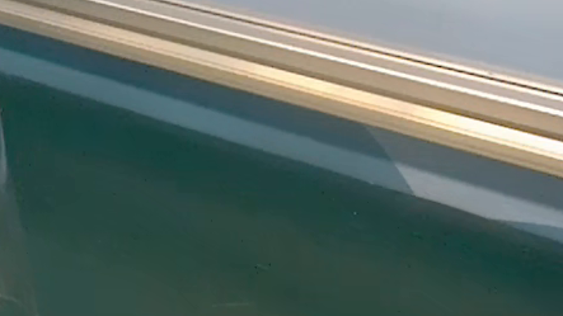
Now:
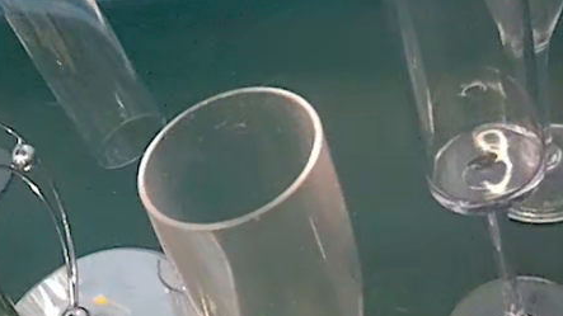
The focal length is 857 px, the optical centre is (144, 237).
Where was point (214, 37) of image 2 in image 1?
[169, 199]
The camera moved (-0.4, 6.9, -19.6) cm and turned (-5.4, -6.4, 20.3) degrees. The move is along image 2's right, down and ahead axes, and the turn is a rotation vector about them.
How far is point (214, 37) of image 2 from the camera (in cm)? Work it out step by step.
In image 1: (169, 199)
Lens distortion: small, but non-square pixels can throw off triangulation
Depth by eye ~ 66.8 cm
